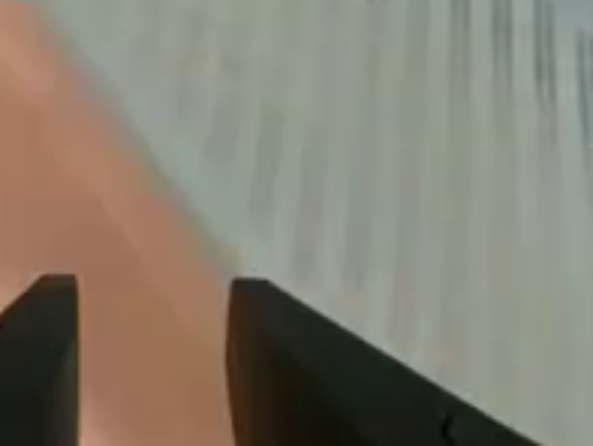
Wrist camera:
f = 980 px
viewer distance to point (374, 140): 244 millimetres
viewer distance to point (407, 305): 228 millimetres
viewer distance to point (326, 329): 95 millimetres
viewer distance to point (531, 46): 271 millimetres
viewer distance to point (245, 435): 99 millimetres
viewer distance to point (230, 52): 243 millimetres
